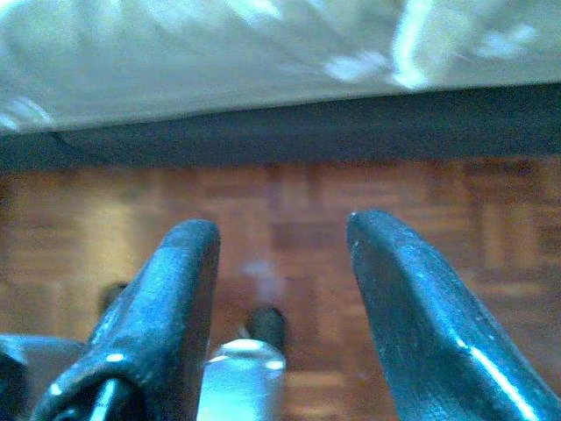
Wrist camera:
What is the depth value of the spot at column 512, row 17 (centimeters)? Approximately 30.8 cm.
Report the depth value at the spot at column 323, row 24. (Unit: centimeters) It's 30.9 cm away.
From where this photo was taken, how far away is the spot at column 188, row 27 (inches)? I'd estimate 12.0 in.
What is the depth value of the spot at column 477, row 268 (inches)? That's 27.7 in.
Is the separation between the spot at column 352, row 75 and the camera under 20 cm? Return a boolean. False
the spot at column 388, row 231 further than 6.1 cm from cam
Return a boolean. True
